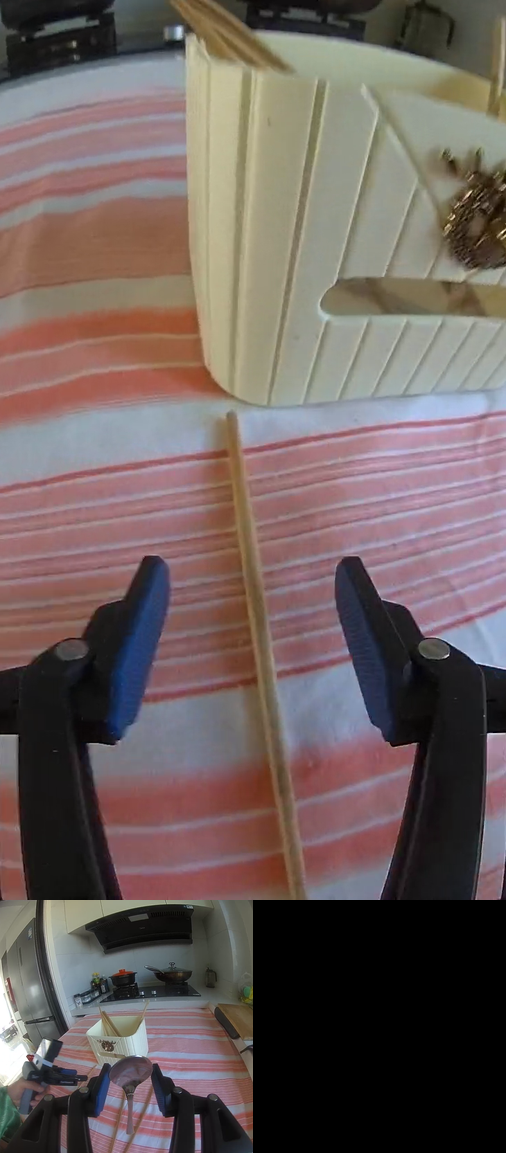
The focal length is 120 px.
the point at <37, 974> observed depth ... 79.3 centimetres.
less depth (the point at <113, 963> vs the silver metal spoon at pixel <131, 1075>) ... The silver metal spoon at pixel <131, 1075>.
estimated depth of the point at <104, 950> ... 107.5 centimetres.
